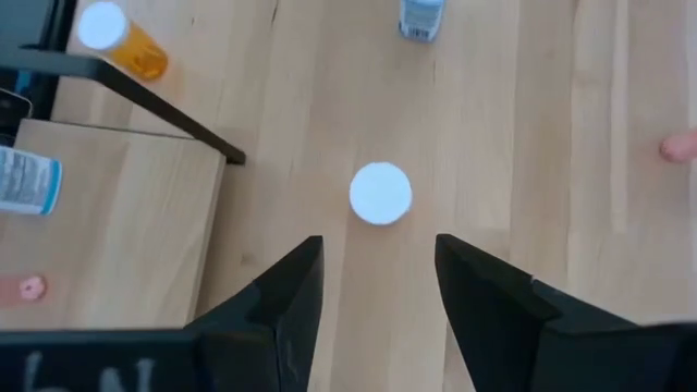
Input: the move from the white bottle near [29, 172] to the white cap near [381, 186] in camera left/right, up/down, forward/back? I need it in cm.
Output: 27.8 to the right, 1.2 down, 2.4 back
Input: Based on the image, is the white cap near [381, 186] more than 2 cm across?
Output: yes
